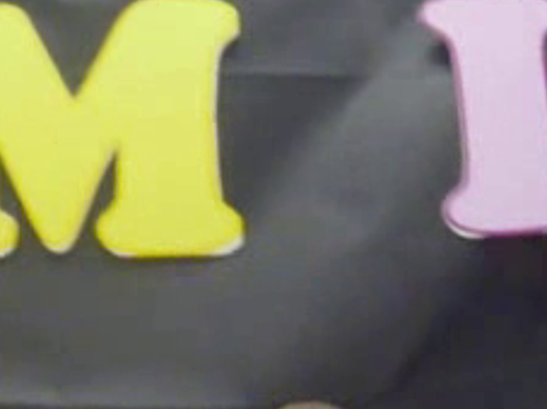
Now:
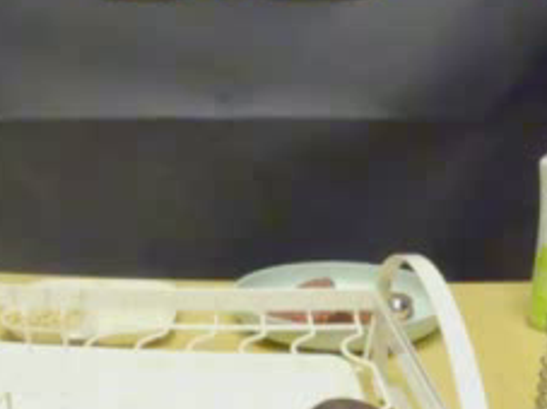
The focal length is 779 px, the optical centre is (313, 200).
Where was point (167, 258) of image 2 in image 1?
out of view
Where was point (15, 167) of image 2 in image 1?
out of view
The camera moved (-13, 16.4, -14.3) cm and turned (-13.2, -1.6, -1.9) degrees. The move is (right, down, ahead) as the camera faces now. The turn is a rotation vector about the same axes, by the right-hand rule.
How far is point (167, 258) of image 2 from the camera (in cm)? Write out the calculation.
In image 1: out of view, so can't triangulate
Depth by eye ≈ 92.7 cm
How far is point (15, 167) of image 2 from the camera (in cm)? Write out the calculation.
In image 1: out of view, so can't triangulate
Depth by eye ≈ 88.9 cm
